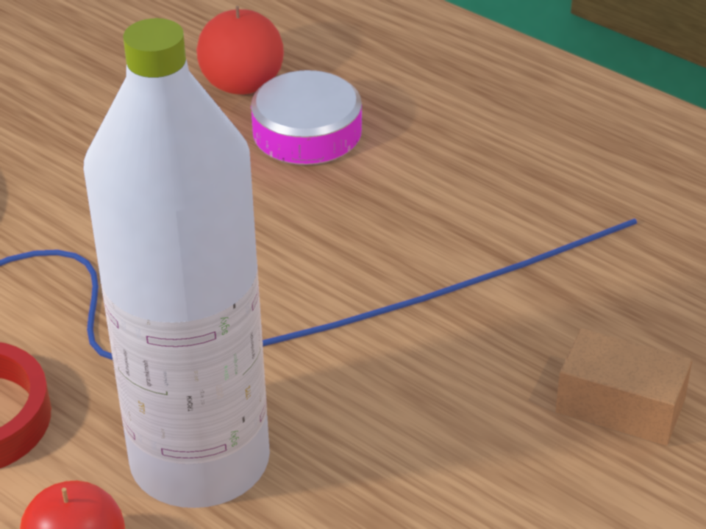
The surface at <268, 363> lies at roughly 105.9 cm from the camera.
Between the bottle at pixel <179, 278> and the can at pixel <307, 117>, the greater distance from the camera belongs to the can.
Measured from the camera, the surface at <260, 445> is 96.9 cm away.
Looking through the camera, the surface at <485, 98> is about 128.3 cm away.
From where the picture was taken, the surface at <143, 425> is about 92.9 cm away.
